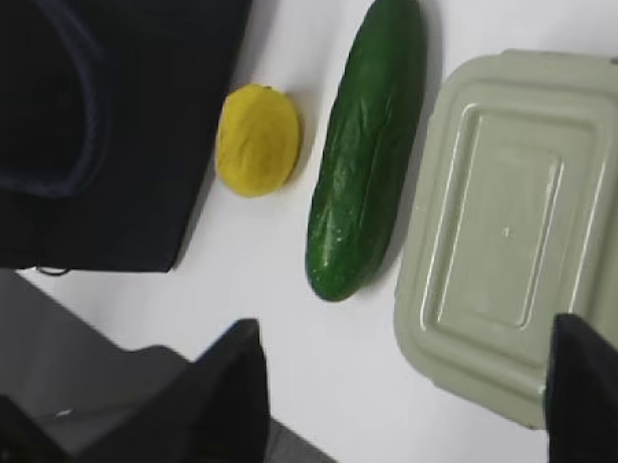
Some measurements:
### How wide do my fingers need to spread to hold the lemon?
4.6cm.

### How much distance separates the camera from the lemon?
38.6cm.

